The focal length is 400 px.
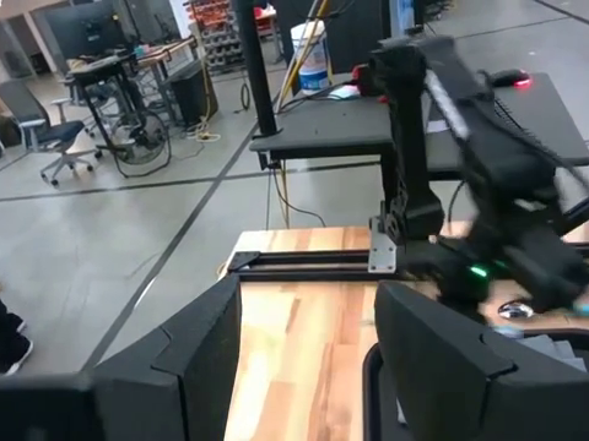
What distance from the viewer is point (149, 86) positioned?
181.10 inches

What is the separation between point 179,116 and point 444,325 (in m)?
4.85

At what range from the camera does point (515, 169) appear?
40.7 centimetres

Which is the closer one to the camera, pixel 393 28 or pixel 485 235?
pixel 485 235

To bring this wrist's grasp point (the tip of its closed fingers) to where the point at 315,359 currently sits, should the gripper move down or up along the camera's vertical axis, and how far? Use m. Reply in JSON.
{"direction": "down", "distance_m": 0.207}

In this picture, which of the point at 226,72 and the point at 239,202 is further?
the point at 226,72

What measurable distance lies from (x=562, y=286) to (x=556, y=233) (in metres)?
0.06

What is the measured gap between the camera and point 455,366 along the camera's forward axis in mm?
69

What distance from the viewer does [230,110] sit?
4.97m

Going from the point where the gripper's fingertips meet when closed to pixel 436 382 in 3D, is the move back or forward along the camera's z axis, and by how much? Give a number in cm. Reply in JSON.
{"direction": "back", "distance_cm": 3.5}

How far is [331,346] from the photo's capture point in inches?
26.27

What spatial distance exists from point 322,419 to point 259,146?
0.74 m

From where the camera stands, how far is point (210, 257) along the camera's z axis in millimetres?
2474

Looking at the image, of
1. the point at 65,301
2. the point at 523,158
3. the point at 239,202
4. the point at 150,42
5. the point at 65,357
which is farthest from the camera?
the point at 150,42

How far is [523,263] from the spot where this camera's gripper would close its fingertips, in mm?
378

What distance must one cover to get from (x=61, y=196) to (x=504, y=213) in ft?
13.93

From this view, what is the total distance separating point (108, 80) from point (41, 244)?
173.0 cm

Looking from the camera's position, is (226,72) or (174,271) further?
(226,72)

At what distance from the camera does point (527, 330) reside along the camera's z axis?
616 mm

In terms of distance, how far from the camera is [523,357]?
65 mm

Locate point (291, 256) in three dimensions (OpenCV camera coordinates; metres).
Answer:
(-0.008, 0.080, 0.878)

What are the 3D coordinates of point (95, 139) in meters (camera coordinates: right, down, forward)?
(-2.279, -0.933, 4.402)

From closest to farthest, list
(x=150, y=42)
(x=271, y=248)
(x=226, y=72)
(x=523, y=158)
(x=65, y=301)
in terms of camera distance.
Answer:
(x=523, y=158)
(x=271, y=248)
(x=65, y=301)
(x=150, y=42)
(x=226, y=72)

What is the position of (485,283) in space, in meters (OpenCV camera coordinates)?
(0.226, 0.075, 0.483)

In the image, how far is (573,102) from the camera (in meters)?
3.11

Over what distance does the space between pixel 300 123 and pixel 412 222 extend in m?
0.61

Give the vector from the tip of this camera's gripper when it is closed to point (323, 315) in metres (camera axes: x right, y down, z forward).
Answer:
(0.048, 0.153, 0.616)
